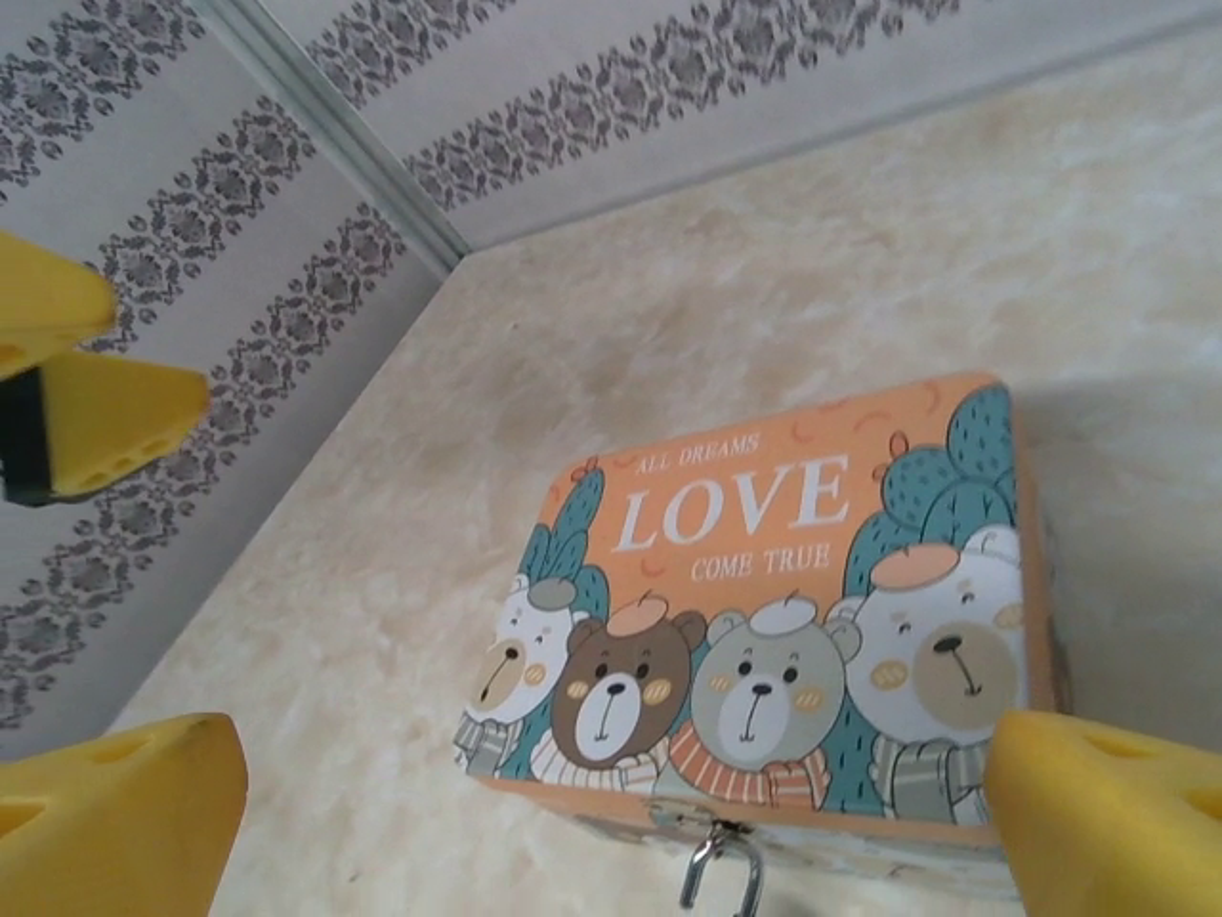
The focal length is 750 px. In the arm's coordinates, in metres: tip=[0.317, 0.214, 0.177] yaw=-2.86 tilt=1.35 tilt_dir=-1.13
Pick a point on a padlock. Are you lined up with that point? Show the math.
Padlock: at (724, 877)
Where the gripper would land if lowered vertically: below the picture
Error right in the picture ≈ -0.069 m
Error up in the picture ≈ 0.048 m
Picture right, in the arm's axes = (cos(yaw), sin(yaw)) = (cos(-2.86), sin(-2.86)) = (-0.961, -0.278)
Picture up, in the arm's axes = (-sin(yaw), cos(yaw)) = (0.278, -0.961)
Move = error right · picture right + error up · picture up = -0.069 · (-0.961, -0.278) + 0.048 · (0.278, -0.961) = (0.080, -0.027) m
Goal = tip + move = (0.317, 0.214) + (0.080, -0.027) = (0.397, 0.187) m
Length of the move = √(0.080² + (-0.027)²) = 0.084 m
Lined up (within 0.02 m)? 0.084 ≥ 0.02, so no
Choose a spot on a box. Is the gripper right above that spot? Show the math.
Box: at (764, 574)
Where the gripper would land if lowered vertically: below the picture
Error right in the picture ≈ -0.009 m
Error up in the picture ≈ 0.097 m
Picture right, in the arm's axes = (cos(yaw), sin(yaw)) = (cos(-2.86), sin(-2.86)) = (-0.961, -0.278)
Picture up, in the arm's axes = (-sin(yaw), cos(yaw)) = (0.278, -0.961)
Move = error right · picture right + error up · picture up = -0.009 · (-0.961, -0.278) + 0.097 · (0.278, -0.961) = (0.036, -0.091) m
Goal = tip + move = (0.317, 0.214) + (0.036, -0.091) = (0.353, 0.123) m
Length of the move = √(0.036² + (-0.091)²) = 0.098 m
Lined up (within 0.02 m)? 0.098 ≥ 0.02, so no
